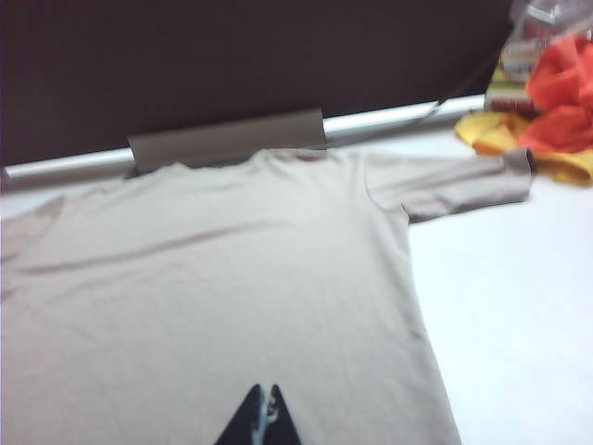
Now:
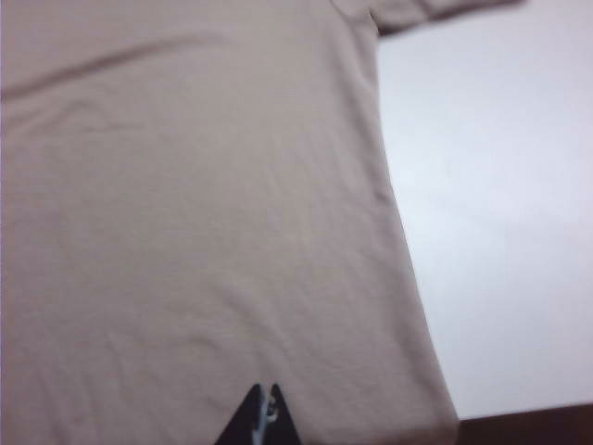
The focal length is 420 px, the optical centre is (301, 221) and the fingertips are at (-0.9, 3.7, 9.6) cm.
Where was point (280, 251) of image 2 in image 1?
[326, 377]
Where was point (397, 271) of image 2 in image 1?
[432, 396]
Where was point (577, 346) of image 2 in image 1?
out of view
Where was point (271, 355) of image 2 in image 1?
out of view
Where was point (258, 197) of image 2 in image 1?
[309, 333]
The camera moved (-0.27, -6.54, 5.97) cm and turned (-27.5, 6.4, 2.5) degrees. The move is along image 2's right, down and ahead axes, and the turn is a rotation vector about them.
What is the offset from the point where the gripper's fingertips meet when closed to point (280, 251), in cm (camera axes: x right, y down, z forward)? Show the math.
In image 1: (326, 377)
Lens distortion: small
Without the rotation = (326, 377) rotated by (27.5, -6.4, -2.5) degrees = (280, 168)
Disparity in y = 168 - 251 = -83 px
Pixels from centre = 168 - 221 = -53 px
Depth = (focal length · move down - pixels from centre · move ahead) / disparity = (420 · (-6.54) - (-53) · 5.97) / (-83) = (-2746.8 - (-316.41)) / (-83) = -2430.39 / (-83) = 29.3 cm
Right of the camera = (x - centre x) · depth / focal length = (280 - 301) · 29.3 / 420 = -1.5 cm
Down from the camera = (y - centre y) · depth / focal length = (251 - 221) · 29.3 / 420 = 2.1 cm
From the fingertips = (right, down, depth) - fingertips = (-1.5, 2.1, 29.3) - (-0.9, 3.7, 9.6) = (-0.6, -1.6, 19.7) cm
Between the fingers? no
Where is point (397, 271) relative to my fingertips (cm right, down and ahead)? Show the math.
In image 1: (432, 396)
Lens distortion: small
Without the rotation = (432, 396) rotated by (27.5, -6.4, -2.5) degrees = (377, 179)
Disparity in y = 179 - 271 = -92 px
Pixels from centre = 179 - 221 = -42 px
Depth = (focal length · move down - pixels from centre · move ahead) / disparity = (420 · (-6.54) - (-42) · 5.97) / (-92) = (-2746.8 - (-250.74)) / (-92) = -2496.06 / (-92) = 27.1 cm
Right of the camera = (x - centre x) · depth / focal length = (397 - 301) · 27.1 / 420 = 6.2 cm
Down from the camera = (y - centre y) · depth / focal length = (271 - 221) · 27.1 / 420 = 3.2 cm
From the fingertips = (right, down, depth) - fingertips = (6.2, 3.2, 27.1) - (-0.9, 3.7, 9.6) = (7.1, -0.5, 17.5) cm
Between the fingers? no
